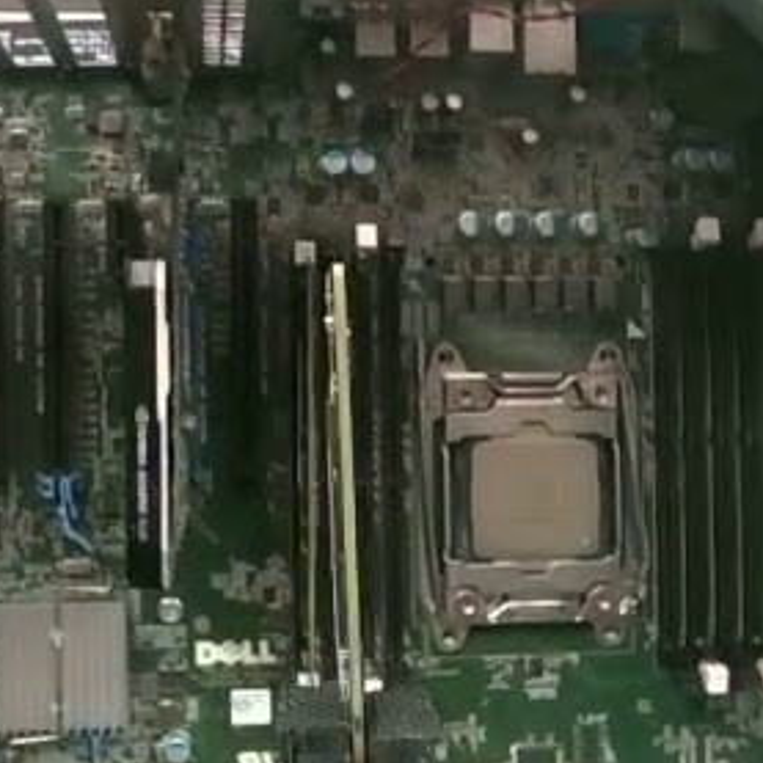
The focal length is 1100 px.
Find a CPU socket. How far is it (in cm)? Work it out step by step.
Position in the image: (530, 499)
Edges: (528, 375), (536, 620)
Apparent size = √((536 - 528)² + (620 - 375)²) = 245 px
True size ≈ 8.2 cm
Distance = focal length × true size / apparent size = 1100 × 8.2 / 245 = 36.8 cm
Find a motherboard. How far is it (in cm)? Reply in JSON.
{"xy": [89, 367], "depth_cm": 36.1}
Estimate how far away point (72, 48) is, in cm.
34.1
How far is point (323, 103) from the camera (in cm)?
37.0
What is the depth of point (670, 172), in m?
0.38
